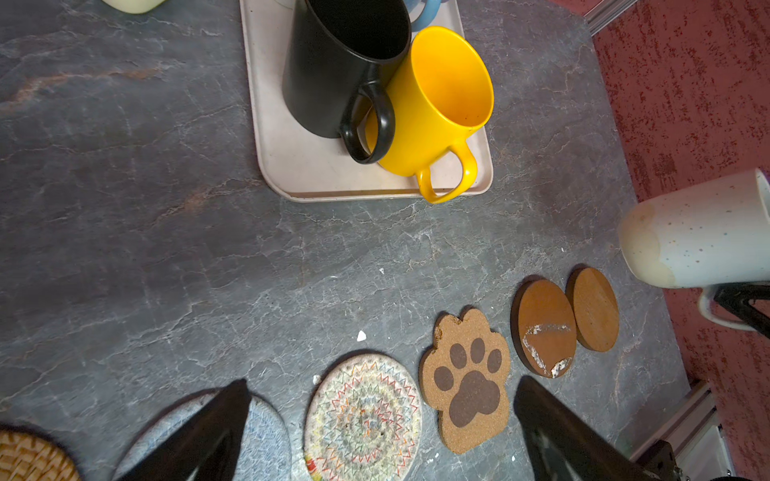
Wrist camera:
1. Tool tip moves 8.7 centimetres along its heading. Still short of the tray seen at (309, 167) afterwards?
Yep.
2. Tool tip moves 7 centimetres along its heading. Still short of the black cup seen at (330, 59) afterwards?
Yep.
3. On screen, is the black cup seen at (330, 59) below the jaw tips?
Nope.
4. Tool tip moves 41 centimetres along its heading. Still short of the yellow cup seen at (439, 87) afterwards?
Nope.
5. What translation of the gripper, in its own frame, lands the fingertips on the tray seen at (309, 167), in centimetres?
6.4 centimetres to the left, 3.0 centimetres up, 18.9 centimetres forward.
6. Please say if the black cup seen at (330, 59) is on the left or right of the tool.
Left.
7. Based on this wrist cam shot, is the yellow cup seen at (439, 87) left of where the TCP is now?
Nope.
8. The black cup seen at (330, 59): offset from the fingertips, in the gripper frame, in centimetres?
3.2 centimetres to the left, 10.6 centimetres up, 15.0 centimetres forward.
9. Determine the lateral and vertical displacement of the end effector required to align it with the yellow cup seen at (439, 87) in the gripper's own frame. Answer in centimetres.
5.7 centimetres to the right, 9.2 centimetres up.
